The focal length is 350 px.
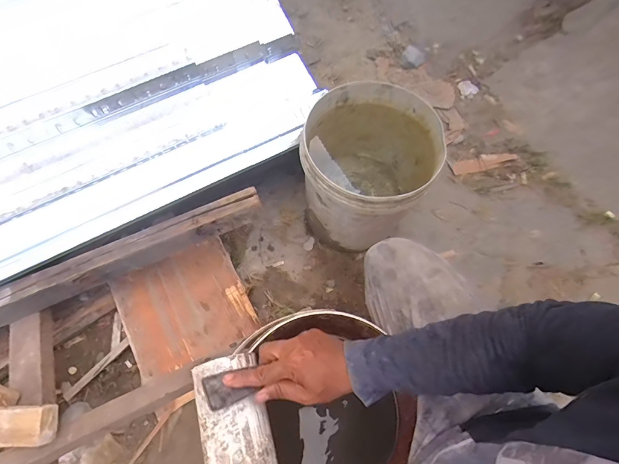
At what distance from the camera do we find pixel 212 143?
2.798 ft

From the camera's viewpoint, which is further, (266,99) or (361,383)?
(266,99)

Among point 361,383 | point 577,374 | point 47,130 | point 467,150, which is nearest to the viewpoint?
point 577,374

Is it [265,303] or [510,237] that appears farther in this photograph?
[510,237]

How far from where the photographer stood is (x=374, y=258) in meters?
0.647

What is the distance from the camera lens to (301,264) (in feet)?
3.269

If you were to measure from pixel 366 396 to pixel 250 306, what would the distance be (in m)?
0.514

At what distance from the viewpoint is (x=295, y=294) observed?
0.955 meters

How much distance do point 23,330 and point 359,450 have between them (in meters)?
0.758

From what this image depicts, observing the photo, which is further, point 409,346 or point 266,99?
point 266,99

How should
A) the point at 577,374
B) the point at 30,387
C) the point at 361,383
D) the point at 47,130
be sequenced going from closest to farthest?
the point at 577,374 → the point at 361,383 → the point at 30,387 → the point at 47,130

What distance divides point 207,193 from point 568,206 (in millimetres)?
1143

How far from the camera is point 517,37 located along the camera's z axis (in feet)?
4.675

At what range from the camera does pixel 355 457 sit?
2.449ft

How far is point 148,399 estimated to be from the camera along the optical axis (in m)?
0.617

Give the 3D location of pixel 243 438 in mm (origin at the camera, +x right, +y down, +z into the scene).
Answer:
(-80, 250, 423)

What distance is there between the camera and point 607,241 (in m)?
1.081

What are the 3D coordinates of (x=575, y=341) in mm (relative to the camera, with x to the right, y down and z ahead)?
(276, 113, 362)

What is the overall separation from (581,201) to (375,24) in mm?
995

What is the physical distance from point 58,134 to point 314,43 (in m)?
0.929

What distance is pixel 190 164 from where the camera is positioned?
836 millimetres

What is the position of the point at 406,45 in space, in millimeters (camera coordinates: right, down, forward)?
(373, -718, 1345)

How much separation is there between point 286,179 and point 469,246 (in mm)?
572
